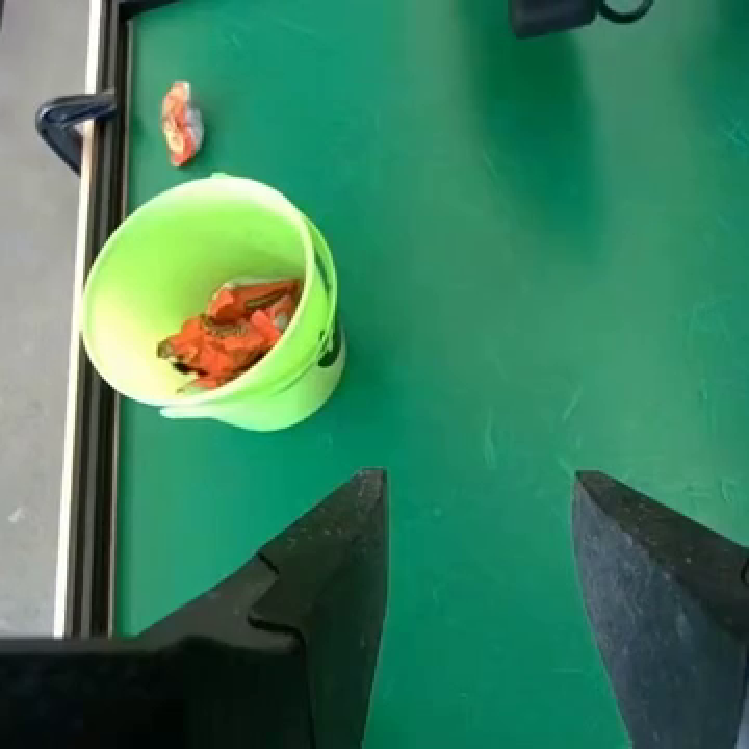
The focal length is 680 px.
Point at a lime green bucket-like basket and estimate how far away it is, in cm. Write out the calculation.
Location: (219, 229)
Endpoints: (88, 280), (335, 317)
Size in pixels = √((335 − 88)² + (317 − 280)²) = 250 px
Physical size ≈ 15.3 cm
Distance = focal length × physical size ÷ size in pixels = 680 × 15.3 ÷ 250 = 41.6 cm
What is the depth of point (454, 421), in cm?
44.9
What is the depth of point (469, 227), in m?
0.498
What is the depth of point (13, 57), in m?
2.098
